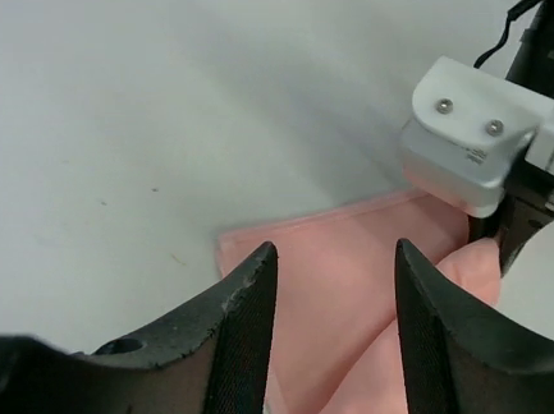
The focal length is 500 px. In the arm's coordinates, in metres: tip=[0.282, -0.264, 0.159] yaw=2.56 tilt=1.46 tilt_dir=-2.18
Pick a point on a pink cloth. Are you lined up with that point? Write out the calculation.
Pink cloth: pixel (337, 400)
Where the gripper would land if lowered vertically: (273, 368)
Gap right in the picture ≈ 0.034 m
Gap up in the picture ≈ -0.015 m
Picture right, in the arm's axes = (cos(yaw), sin(yaw)) = (cos(2.56), sin(2.56)) = (-0.836, 0.549)
Picture up, in the arm's axes = (-sin(yaw), cos(yaw)) = (-0.549, -0.836)
Move = gap right * picture right + gap up * picture up = 0.034 * (-0.836, 0.549) + (-0.015) * (-0.549, -0.836) = (-0.020, 0.031) m
New position = tip + move = (0.282, -0.264) + (-0.020, 0.031) = (0.262, -0.233) m
Distance to move = sqrt((-0.020)^2 + 0.031^2) = 0.037 m
Lined up (within 0.02 m)? 0.037 >= 0.02, so no
